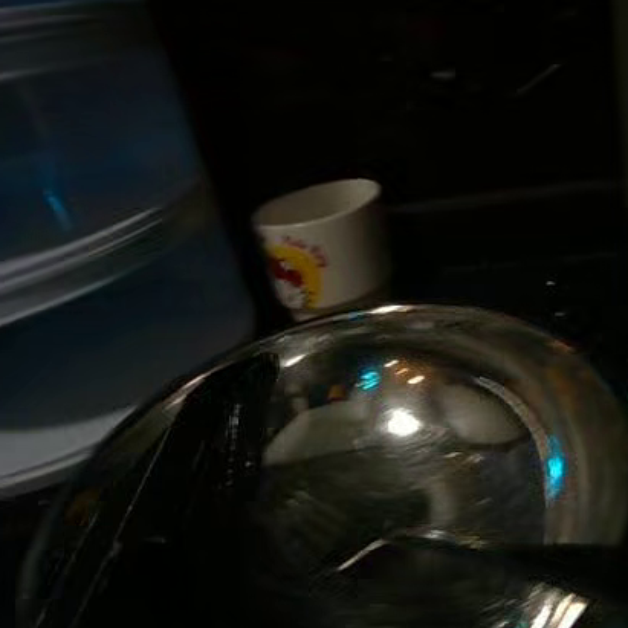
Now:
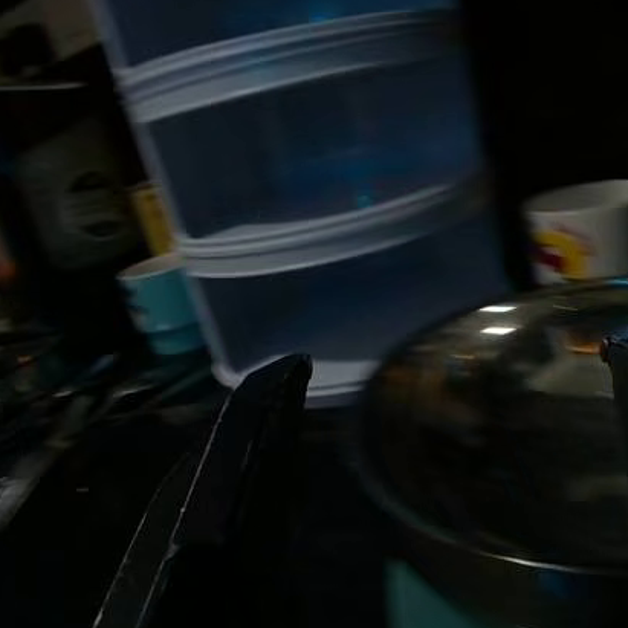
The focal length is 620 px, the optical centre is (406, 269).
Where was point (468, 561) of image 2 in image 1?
out of view
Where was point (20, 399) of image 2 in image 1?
out of view
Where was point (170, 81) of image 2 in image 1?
out of view
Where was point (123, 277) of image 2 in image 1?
out of view
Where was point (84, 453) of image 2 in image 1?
out of view
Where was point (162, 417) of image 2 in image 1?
out of view
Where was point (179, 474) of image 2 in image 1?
on the gripper
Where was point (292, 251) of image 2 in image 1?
out of view
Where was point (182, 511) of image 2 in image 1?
on the gripper
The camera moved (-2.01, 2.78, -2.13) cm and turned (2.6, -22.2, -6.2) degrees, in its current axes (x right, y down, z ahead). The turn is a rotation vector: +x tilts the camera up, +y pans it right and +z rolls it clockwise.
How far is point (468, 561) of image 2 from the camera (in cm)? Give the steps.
Same point in image 1: out of view, so can't triangulate
Depth by eye: about 13.7 cm
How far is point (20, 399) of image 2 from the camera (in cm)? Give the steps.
Same point in image 1: out of view, so can't triangulate
Depth by eye: about 51.3 cm
